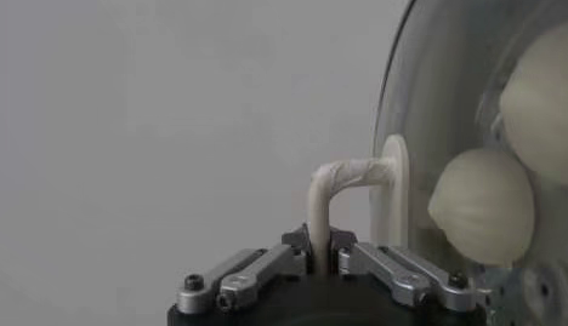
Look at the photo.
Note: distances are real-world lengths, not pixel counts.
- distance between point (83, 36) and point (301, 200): 12.6 in
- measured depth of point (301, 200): 19.7 in
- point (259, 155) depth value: 19.3 in
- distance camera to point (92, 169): 19.0 in
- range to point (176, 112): 18.8 in
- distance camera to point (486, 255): 9.8 in
